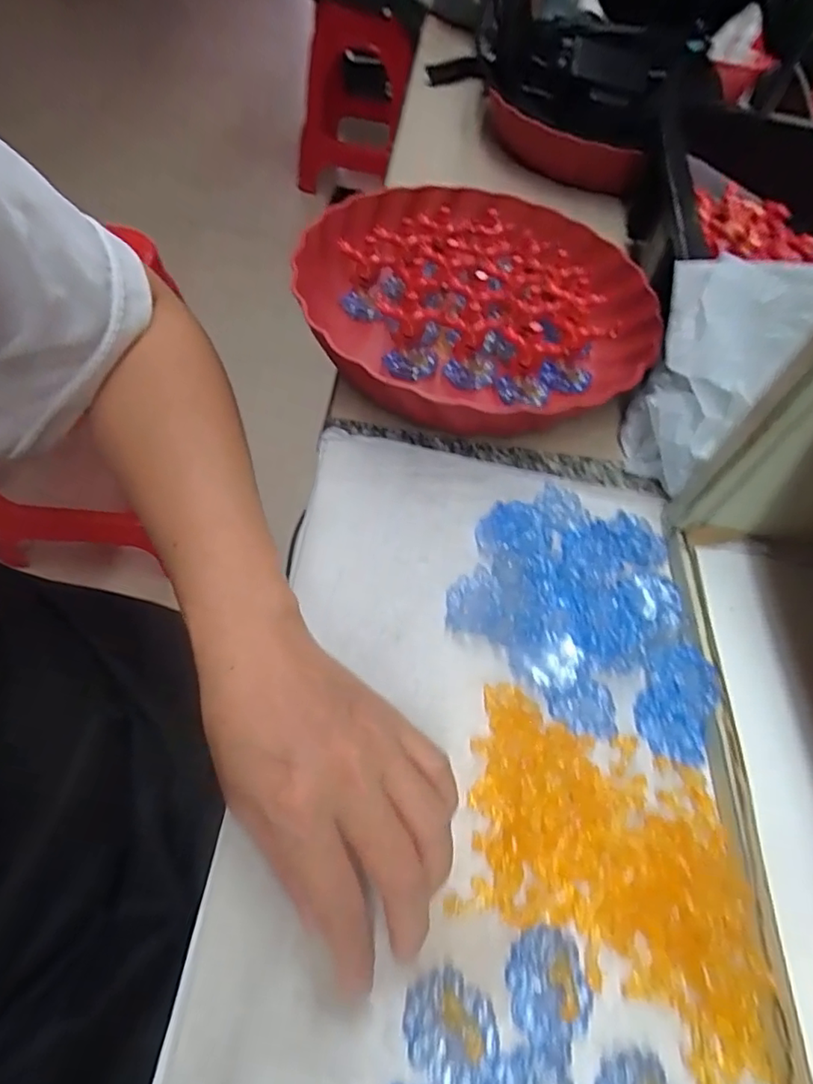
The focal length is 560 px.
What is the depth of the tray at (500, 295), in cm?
40.4
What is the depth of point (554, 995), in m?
0.209
